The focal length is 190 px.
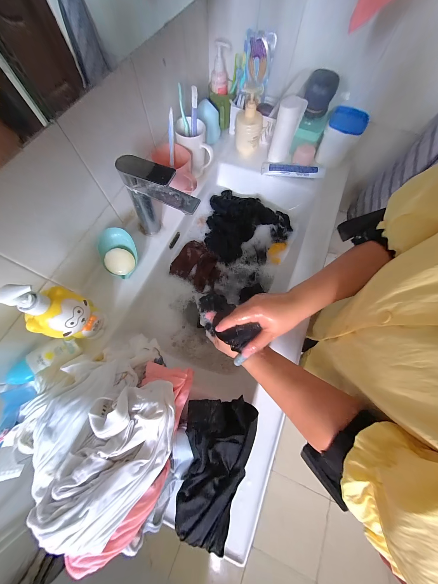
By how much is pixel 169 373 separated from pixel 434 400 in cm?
32.1

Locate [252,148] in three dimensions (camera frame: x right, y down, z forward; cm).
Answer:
(10.2, -44.2, 59.8)

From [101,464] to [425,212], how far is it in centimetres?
45.3

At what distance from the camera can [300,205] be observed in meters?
0.589

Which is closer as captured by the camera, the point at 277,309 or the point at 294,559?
the point at 277,309

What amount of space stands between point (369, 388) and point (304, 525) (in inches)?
55.52

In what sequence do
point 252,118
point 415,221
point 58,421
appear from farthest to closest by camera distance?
1. point 252,118
2. point 58,421
3. point 415,221

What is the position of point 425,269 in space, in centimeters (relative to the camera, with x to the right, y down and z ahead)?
(18.1, -2.0, 17.1)

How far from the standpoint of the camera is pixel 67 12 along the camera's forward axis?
1.813ft

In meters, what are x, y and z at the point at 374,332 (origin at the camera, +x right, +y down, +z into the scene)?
(0.160, 0.041, 0.201)

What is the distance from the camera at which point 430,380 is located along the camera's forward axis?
0.480ft

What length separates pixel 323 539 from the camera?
97.7 cm

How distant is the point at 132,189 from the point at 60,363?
357 millimetres

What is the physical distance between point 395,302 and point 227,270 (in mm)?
392

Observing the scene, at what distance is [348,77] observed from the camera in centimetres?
49.3

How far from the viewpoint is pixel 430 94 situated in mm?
469

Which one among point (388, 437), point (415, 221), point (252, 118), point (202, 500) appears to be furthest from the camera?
point (252, 118)

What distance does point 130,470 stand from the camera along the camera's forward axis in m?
0.219

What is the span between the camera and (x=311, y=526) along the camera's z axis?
39.79 inches

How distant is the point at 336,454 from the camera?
0.762 feet

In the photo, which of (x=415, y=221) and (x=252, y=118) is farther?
(x=252, y=118)

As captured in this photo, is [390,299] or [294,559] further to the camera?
[294,559]

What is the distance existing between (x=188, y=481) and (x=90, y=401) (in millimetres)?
193
